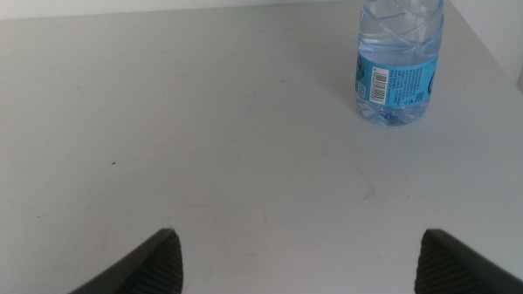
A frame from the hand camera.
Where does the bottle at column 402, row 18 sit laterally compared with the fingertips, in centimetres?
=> 8.5 cm to the right.
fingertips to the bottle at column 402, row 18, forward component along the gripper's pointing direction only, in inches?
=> ~8.3 in.
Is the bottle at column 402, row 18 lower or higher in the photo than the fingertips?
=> Higher.
